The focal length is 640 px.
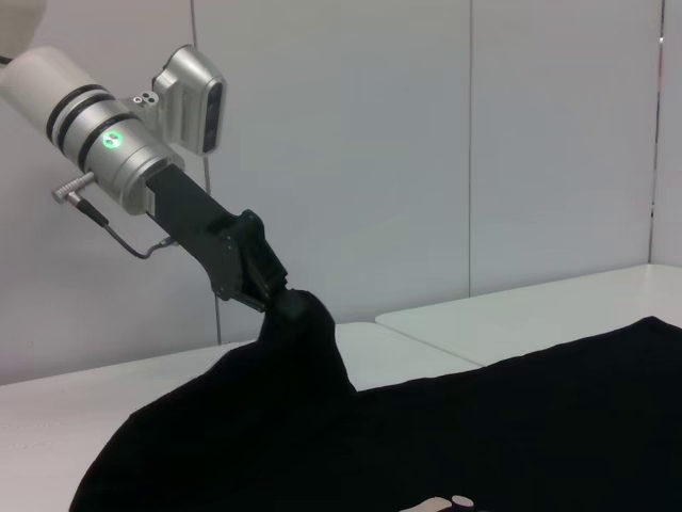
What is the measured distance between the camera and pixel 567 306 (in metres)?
0.91

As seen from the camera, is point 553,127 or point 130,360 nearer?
point 130,360

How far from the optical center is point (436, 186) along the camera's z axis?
934mm

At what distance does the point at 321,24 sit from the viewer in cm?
81.3

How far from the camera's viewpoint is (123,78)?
71.7cm

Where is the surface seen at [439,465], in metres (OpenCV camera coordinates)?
(0.067, 0.150, 0.468)

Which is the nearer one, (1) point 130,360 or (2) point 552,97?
(1) point 130,360

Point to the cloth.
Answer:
[299,351]

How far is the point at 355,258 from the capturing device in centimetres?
89.0

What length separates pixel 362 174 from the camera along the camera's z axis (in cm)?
87.4

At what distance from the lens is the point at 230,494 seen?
1.434 feet

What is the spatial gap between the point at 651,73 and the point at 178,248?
0.84 meters

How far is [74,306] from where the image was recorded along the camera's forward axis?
72.7 cm

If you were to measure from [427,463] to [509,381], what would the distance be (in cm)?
18.7

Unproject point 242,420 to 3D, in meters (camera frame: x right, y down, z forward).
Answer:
(-0.080, 0.124, 0.492)

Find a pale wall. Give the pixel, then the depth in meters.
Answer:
(425, 160), 0.918 meters

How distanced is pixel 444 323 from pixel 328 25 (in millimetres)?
410

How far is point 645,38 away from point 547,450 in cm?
84.6
